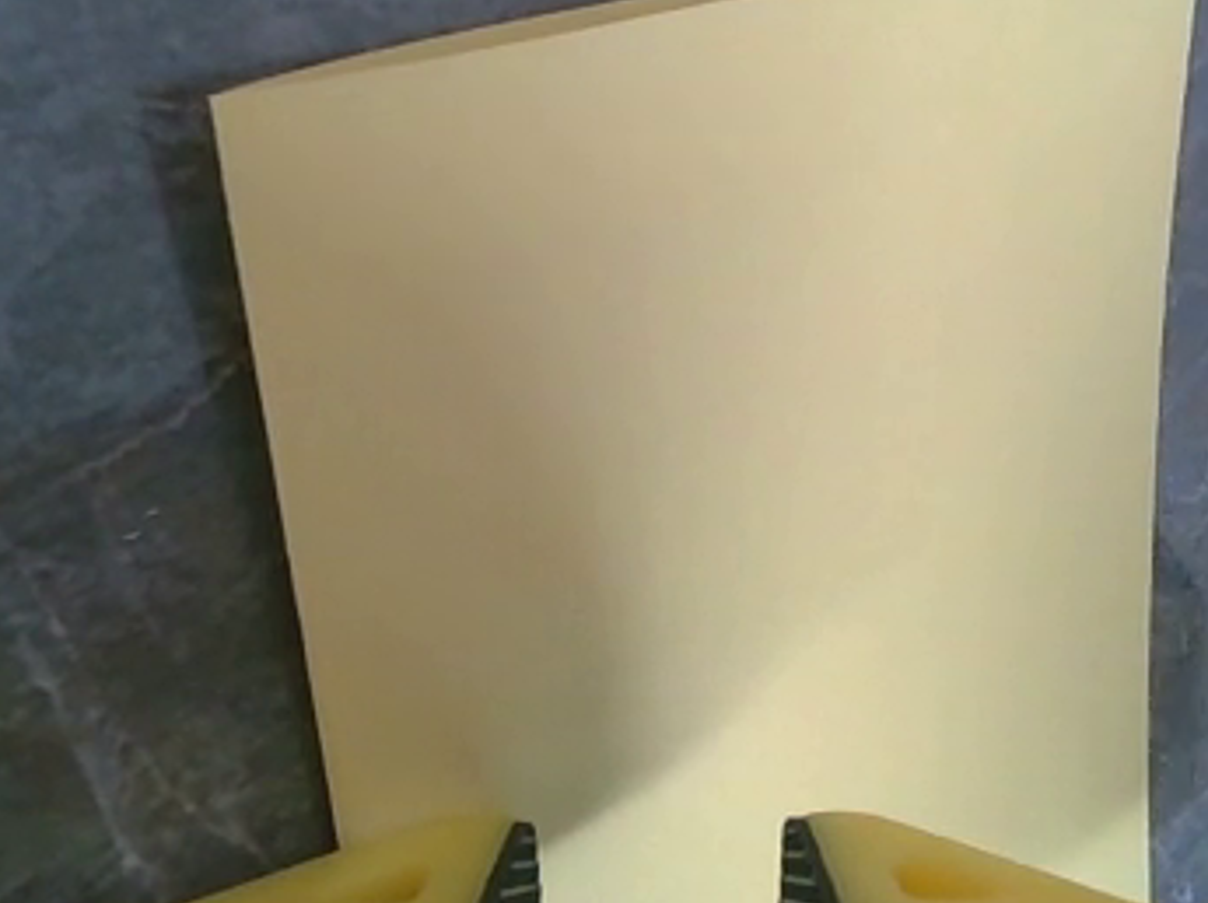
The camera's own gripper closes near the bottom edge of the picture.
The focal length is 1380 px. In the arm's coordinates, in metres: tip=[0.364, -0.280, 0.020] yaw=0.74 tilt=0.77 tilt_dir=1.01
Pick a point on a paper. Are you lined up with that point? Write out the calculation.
Paper: at (705, 334)
Going straight down, the gripper lands at: (591, 832)
Error right in the picture: about 0.010 m
Error up in the picture: about 0.035 m
Picture right, in the arm's axes = (cos(yaw), sin(yaw)) = (cos(0.74), sin(0.74)) = (0.738, 0.674)
Picture up, in the arm's axes = (-sin(yaw), cos(yaw)) = (-0.674, 0.738)
Move = error right * picture right + error up * picture up = 0.010 * (0.738, 0.674) + 0.035 * (-0.674, 0.738) = (-0.016, 0.033) m
Goal = tip + move = (0.364, -0.280) + (-0.016, 0.033) = (0.348, -0.247) m
Length of the move = sqrt((-0.016)^2 + 0.033^2) = 0.037 m
Lined up (within 0.02 m)? 0.037 >= 0.02, so no
